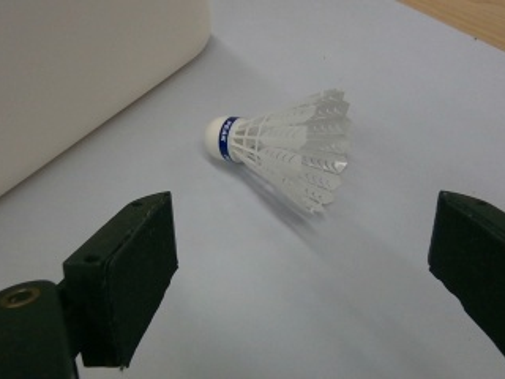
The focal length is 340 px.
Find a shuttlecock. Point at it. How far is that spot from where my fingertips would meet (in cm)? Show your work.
Where the fingertips would meet: at (301, 209), depth ≈ 11.2 cm
Shuttlecock: at (289, 142), depth ≈ 15.6 cm
Ahead = object depth - fingertip depth = 15.6 - 11.2 = 4.4 cm
Right of the fingertips ≈ -0.2 cm
Down from the fingertips ≈ -2.7 cm
Distance = √(ahead² + right² + down²) = √(4.4² + (-0.2)² + (-2.7)²) = 5.2 cm
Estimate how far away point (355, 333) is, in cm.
16.1
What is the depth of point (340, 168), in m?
0.204
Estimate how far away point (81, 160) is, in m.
0.217
